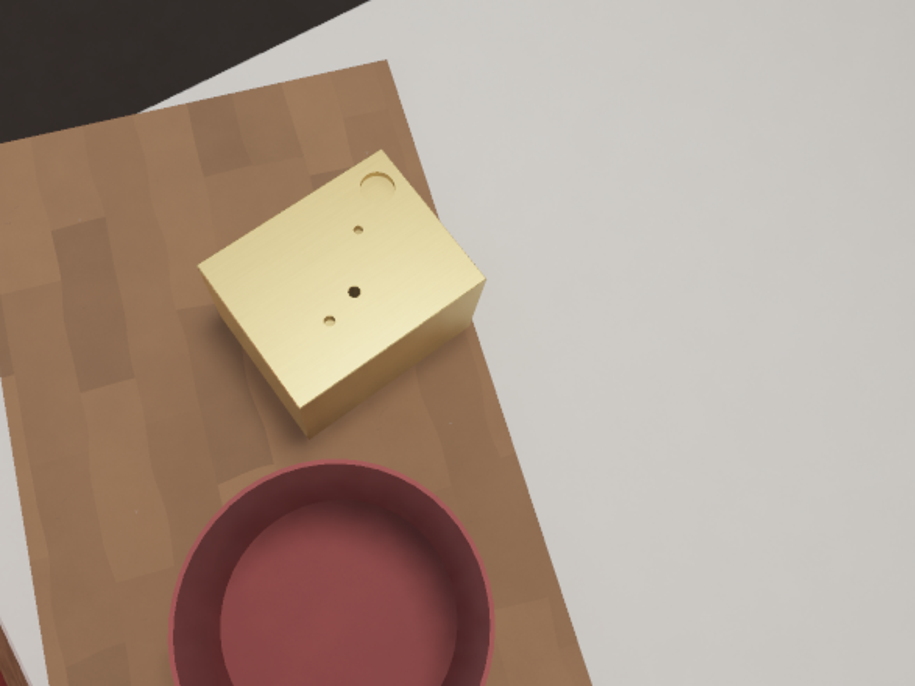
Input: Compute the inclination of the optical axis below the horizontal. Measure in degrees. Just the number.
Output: 72
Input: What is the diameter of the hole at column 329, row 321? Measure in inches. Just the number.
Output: 0.2
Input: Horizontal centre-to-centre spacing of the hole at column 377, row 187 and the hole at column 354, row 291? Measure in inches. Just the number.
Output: 2.0
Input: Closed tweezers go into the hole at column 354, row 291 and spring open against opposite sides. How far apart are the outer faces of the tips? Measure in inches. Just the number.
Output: 0.2
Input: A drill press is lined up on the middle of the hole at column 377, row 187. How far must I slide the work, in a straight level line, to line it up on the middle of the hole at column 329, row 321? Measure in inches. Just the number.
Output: 2.6
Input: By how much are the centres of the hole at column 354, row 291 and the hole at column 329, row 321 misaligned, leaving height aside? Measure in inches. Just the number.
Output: 0.7
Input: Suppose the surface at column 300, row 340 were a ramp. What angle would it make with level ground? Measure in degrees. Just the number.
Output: 0
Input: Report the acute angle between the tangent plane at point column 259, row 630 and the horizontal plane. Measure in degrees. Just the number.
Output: 0
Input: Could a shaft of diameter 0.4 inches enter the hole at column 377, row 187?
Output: Yes.
